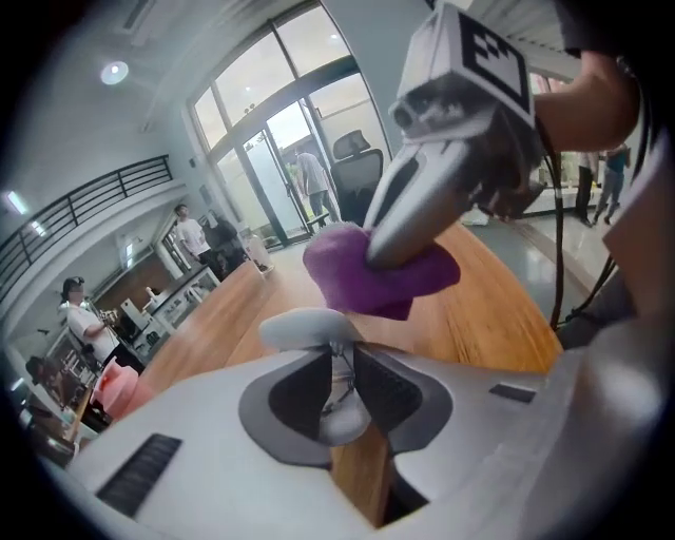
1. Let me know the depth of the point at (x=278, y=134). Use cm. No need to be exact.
222 cm
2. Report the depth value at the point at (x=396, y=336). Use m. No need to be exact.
0.20 m
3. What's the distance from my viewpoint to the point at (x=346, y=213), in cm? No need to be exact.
152 cm
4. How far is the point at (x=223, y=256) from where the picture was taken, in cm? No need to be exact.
326 cm
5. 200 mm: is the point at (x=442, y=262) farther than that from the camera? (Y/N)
N
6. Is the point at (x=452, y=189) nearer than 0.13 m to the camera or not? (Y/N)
Y
